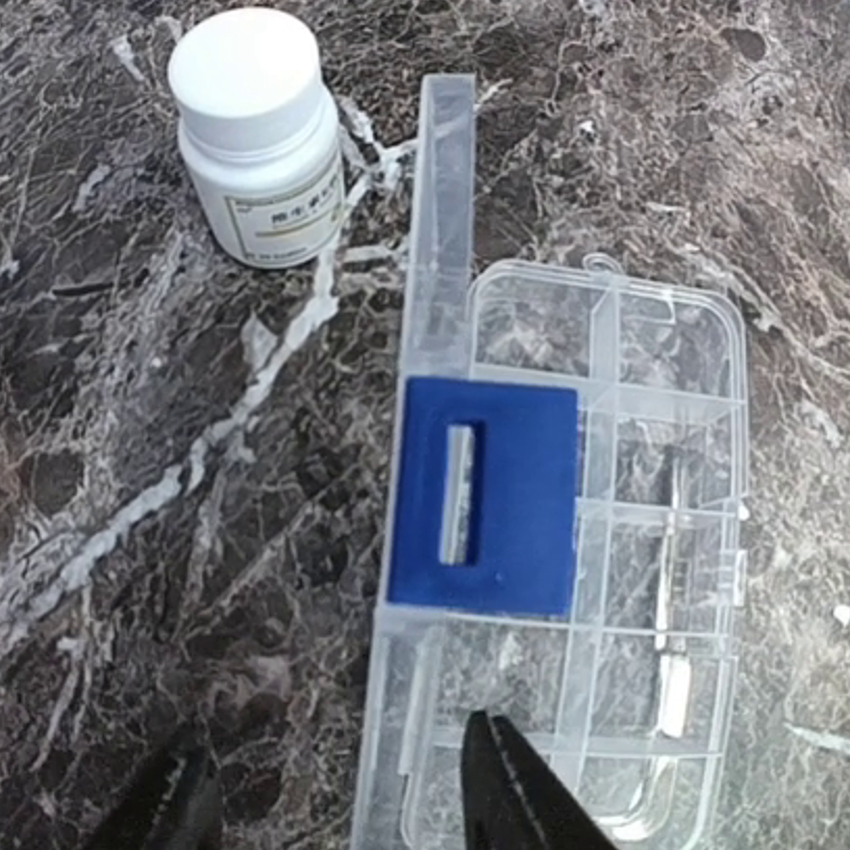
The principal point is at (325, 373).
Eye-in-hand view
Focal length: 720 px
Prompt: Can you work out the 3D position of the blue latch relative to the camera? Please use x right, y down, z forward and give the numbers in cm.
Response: [2.0, 2.0, 7.0]

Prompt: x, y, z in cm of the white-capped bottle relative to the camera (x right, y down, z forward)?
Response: [-1.2, -4.4, 12.3]

